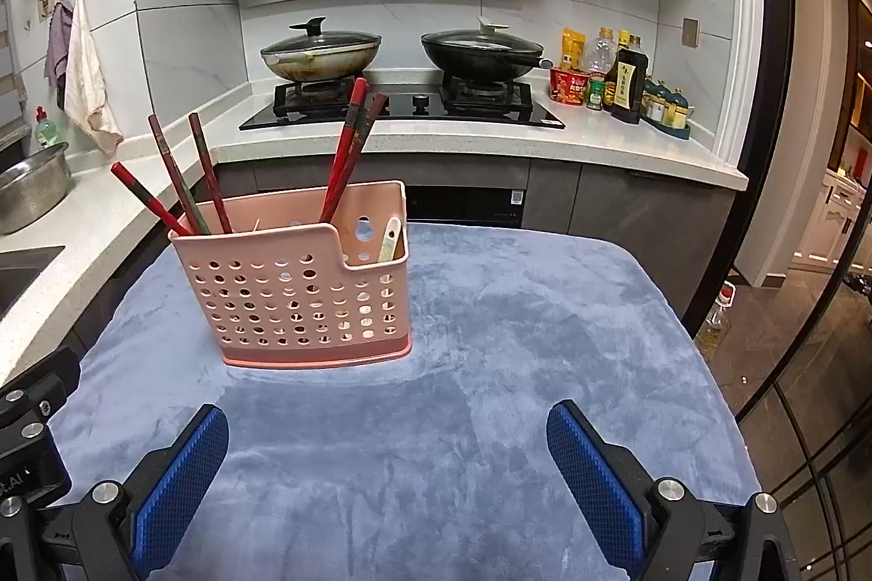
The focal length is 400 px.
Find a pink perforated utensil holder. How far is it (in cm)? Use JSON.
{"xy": [295, 291], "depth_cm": 30.1}
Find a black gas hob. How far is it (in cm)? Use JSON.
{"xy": [450, 101], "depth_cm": 90.3}
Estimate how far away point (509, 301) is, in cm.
40.5
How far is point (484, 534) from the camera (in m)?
0.226
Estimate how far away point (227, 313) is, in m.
0.320
